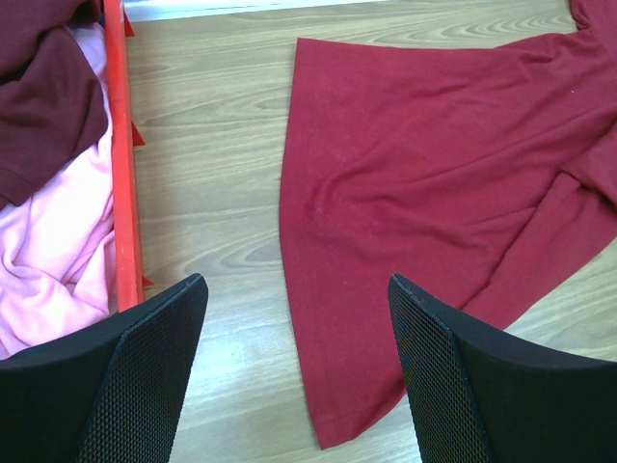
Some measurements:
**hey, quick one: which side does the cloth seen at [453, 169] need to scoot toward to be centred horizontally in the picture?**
left

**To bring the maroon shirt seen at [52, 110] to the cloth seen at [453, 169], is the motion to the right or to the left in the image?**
right

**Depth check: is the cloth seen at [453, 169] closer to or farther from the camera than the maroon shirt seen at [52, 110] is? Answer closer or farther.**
farther

